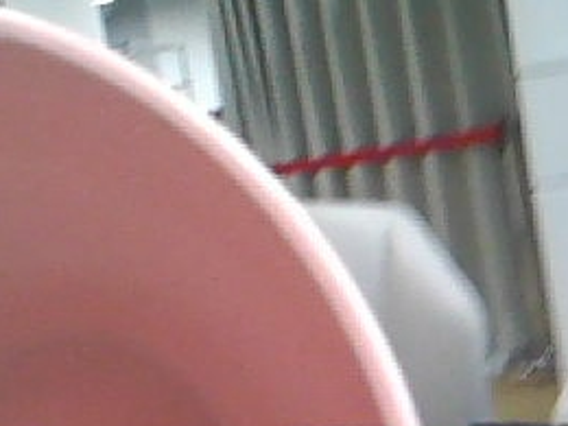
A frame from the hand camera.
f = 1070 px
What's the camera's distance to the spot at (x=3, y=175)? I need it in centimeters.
14
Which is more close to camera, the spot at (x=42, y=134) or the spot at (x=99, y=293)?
spot at (x=42, y=134)
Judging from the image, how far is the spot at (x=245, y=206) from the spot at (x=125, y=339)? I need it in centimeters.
5
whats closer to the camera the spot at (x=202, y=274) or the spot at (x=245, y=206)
spot at (x=245, y=206)
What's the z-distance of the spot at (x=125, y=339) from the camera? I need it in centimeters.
16
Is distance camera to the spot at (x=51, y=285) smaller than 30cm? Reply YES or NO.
YES.
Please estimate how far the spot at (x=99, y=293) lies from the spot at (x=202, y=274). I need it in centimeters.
2
